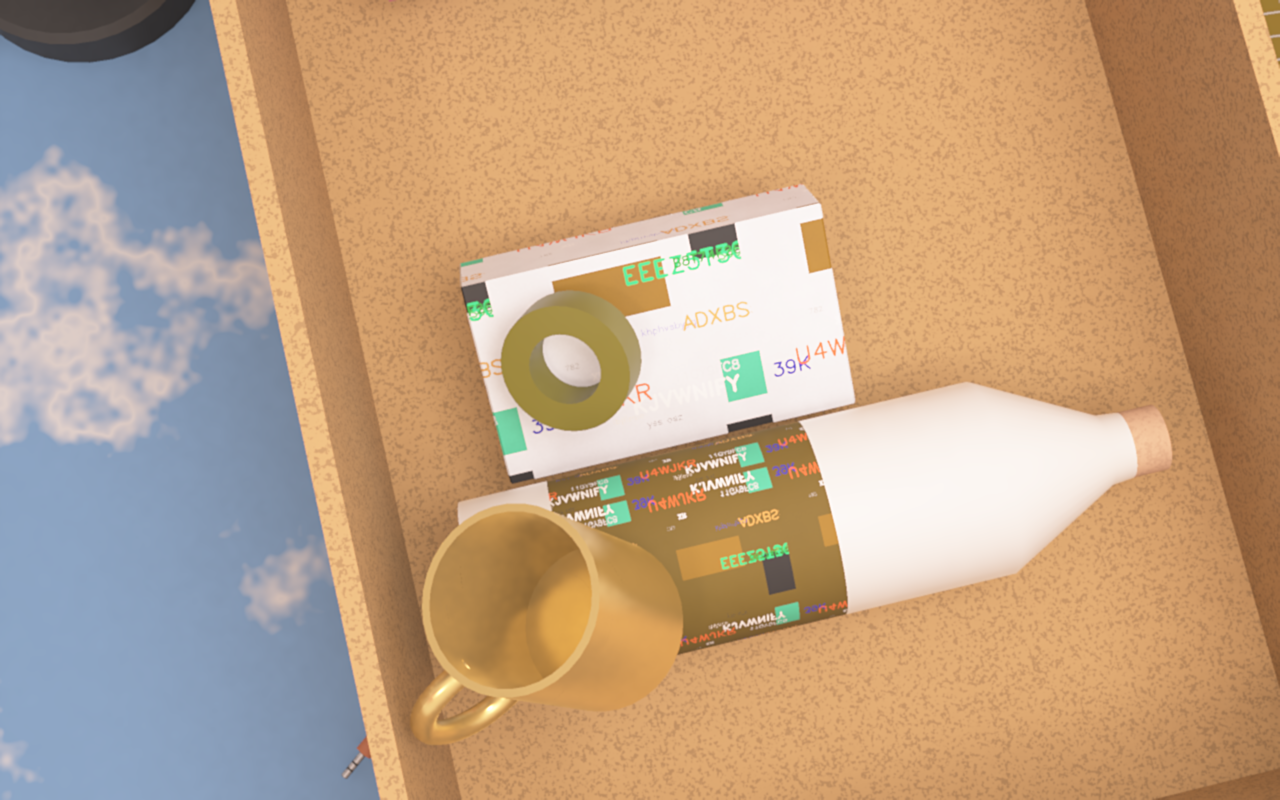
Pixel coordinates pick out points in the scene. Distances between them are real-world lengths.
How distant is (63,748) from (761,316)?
379 millimetres

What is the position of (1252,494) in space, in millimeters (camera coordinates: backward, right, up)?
(-800, 276, -43)

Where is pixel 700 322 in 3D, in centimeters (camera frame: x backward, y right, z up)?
(-78.7, 2.7, 3.4)

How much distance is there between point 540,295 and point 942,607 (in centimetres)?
24.0

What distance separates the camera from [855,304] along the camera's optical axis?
84.9 cm

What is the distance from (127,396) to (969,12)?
1.468 ft

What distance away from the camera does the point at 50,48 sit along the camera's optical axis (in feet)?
2.773

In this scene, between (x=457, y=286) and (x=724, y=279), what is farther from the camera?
(x=457, y=286)

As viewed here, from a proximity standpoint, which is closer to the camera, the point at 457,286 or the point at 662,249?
the point at 662,249

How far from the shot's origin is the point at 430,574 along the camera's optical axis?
0.659 m

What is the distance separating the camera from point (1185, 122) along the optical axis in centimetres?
77.6

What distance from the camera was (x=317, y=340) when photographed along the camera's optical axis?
70.1 cm

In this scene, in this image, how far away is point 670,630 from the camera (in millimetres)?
703

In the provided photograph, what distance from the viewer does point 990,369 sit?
2.771 feet

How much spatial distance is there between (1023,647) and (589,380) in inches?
9.41

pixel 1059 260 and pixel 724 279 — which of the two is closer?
pixel 724 279

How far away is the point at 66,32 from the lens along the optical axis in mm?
834

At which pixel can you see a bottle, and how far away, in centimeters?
(856, 503), 74.8 centimeters
